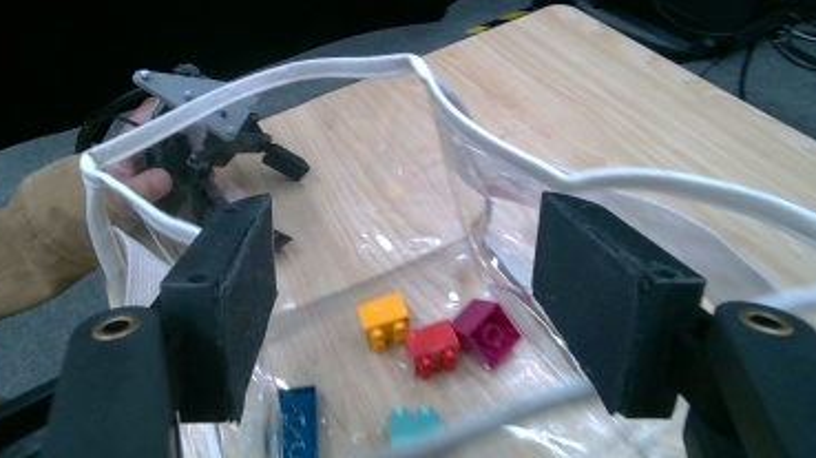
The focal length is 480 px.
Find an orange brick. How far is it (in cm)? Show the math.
Pixel: (383, 319)
Edges: (364, 329), (408, 314)
Apparent span = √((408 − 364)² + (329 − 314)²) = 46 px
True span ≈ 3.0 cm
Distance from the camera = focal length × true span / apparent span = 480 × 3.0 / 46 = 31.3 cm
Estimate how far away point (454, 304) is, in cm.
35.4
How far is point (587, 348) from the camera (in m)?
0.083
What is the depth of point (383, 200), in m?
0.426
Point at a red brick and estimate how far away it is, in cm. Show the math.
Pixel: (432, 350)
Edges: (412, 356), (458, 341)
Apparent span = √((458 − 412)² + (356 − 341)²) = 48 px
True span ≈ 3.1 cm
Distance from the camera = focal length × true span / apparent span = 480 × 3.1 / 48 = 31.0 cm
